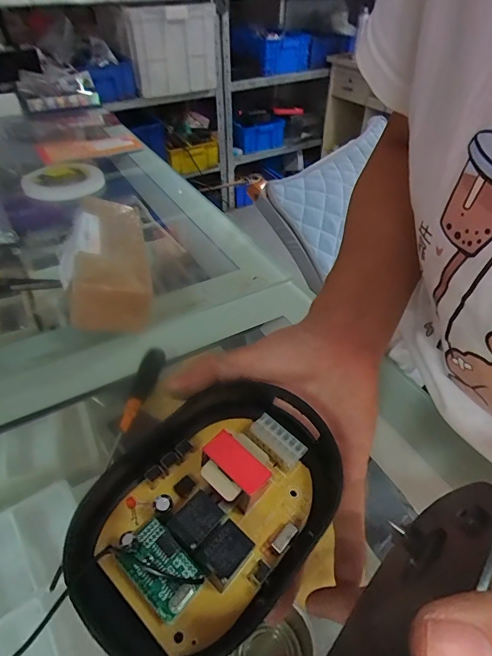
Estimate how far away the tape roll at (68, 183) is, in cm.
60.7
